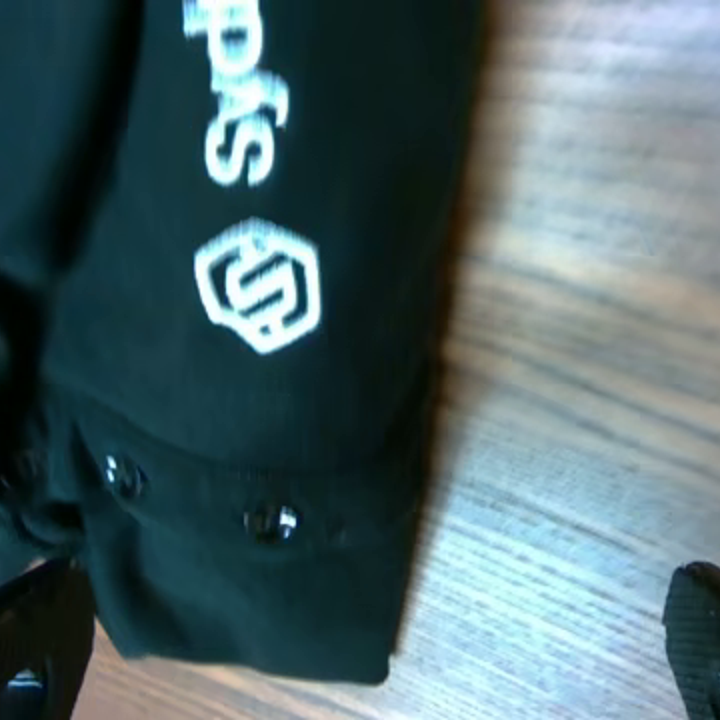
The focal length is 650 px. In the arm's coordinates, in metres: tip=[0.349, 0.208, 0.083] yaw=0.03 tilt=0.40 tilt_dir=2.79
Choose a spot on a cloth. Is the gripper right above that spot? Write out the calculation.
Cloth: pixel (53, 317)
Spot straight below the gripper: (503, 400)
Error right in the picture ~ -0.094 m
Error up in the picture ~ 0.027 m
Picture right, in the arm's axes = (cos(yaw), sin(yaw)) = (cos(0.03), sin(0.03)) = (1.000, 0.030)
Picture up, in the arm's axes = (-sin(yaw), cos(yaw)) = (-0.030, 1.000)
Move = error right * picture right + error up * picture up = -0.094 * (1.000, 0.030) + 0.027 * (-0.030, 1.000) = (-0.095, 0.024) m
New position = tip + move = (0.349, 0.208) + (-0.095, 0.024) = (0.254, 0.232) m
Length of the move = sqrt((-0.095)**2 + 0.024**2) = 0.098 m
Lined up (within 0.02 m)? 0.098 >= 0.02, so no
